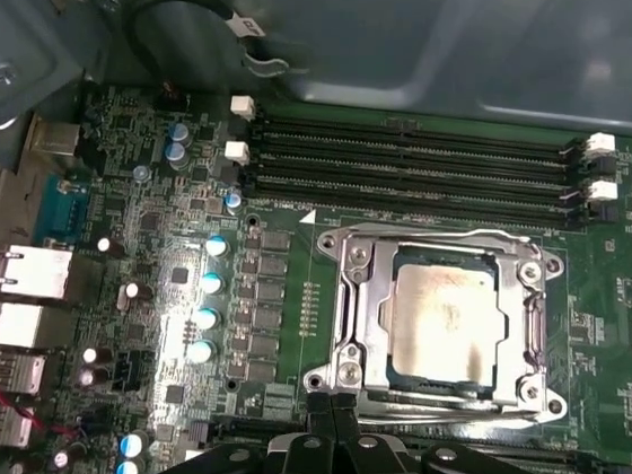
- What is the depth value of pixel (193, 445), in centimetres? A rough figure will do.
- 16 cm
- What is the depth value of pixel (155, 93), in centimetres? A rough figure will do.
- 20 cm
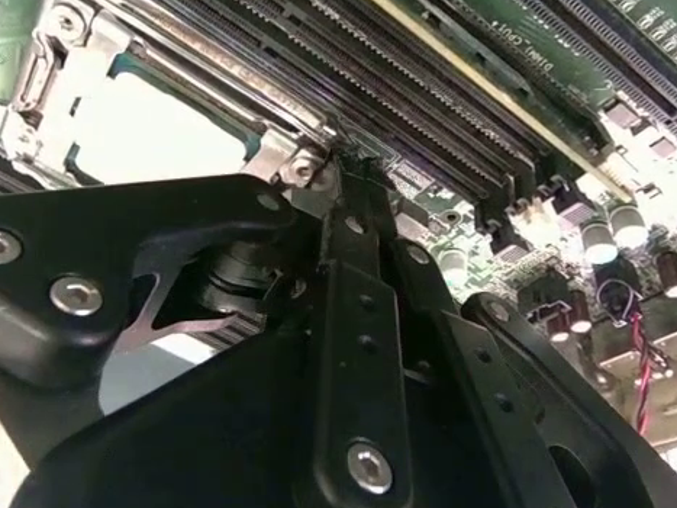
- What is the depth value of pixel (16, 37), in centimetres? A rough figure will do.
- 14 cm
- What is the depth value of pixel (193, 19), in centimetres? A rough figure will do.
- 13 cm
